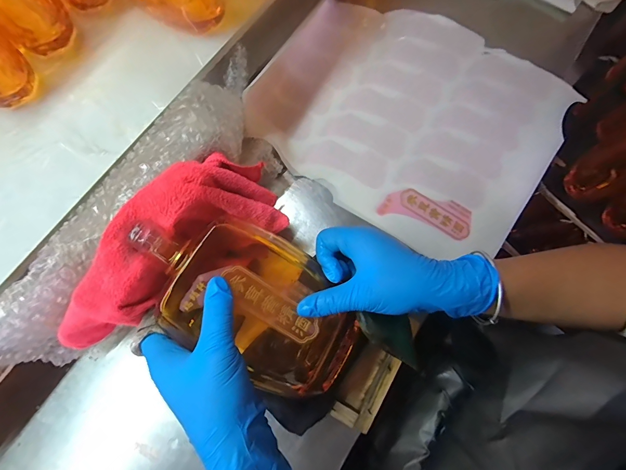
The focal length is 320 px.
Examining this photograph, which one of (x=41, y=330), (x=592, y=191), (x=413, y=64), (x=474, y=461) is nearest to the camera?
(x=474, y=461)

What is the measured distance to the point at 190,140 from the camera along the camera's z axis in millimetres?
276

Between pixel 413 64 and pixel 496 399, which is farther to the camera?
pixel 413 64

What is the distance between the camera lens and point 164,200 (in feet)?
0.809

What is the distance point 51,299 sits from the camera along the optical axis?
0.249 m

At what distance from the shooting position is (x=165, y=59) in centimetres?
30.7

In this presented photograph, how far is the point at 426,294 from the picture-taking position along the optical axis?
9.70 inches

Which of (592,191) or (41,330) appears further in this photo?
(592,191)

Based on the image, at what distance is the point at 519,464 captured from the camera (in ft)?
0.608

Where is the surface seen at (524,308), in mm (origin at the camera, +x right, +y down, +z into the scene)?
(179, 62, 273)

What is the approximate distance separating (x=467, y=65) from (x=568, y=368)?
0.385 meters

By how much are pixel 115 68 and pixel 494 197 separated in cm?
42.4

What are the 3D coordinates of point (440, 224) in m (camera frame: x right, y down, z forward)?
(0.152, -0.013, 0.383)

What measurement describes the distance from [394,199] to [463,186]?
0.085 metres

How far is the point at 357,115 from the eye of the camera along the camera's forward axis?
41.3 cm

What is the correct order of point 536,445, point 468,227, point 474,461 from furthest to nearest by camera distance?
point 468,227 > point 474,461 > point 536,445

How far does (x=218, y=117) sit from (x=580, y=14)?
1.743 feet

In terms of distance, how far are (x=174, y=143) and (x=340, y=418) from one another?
0.294m

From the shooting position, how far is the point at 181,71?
0.304 m

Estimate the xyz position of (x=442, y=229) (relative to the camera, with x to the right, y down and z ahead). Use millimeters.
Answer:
(153, -6, 382)

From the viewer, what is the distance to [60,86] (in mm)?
296

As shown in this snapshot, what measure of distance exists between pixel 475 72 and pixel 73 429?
64.1cm

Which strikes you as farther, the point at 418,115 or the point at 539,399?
the point at 418,115
